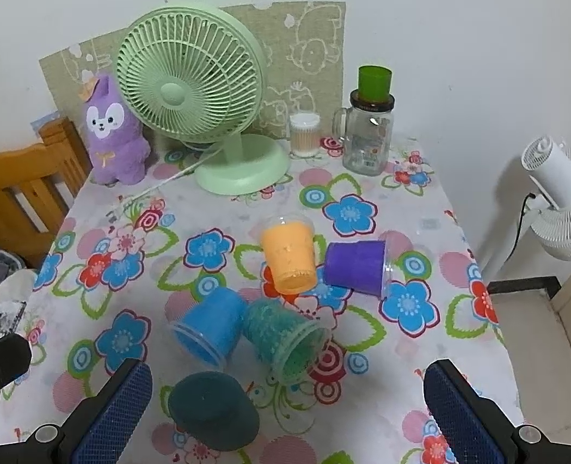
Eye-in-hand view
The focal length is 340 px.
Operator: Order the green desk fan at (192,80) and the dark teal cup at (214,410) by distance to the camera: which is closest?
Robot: dark teal cup
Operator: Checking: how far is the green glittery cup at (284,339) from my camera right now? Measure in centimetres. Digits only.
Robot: 31.4
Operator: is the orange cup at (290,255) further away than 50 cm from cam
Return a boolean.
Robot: false
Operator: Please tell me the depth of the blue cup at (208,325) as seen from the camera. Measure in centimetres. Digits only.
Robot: 33.1
